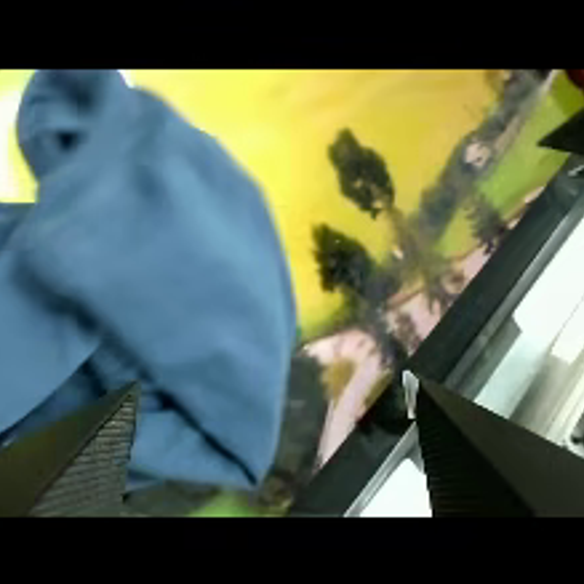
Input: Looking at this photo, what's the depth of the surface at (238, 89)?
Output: 0.496 m.
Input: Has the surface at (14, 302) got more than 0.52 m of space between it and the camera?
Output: Nope.
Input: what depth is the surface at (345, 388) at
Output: 0.526 m.
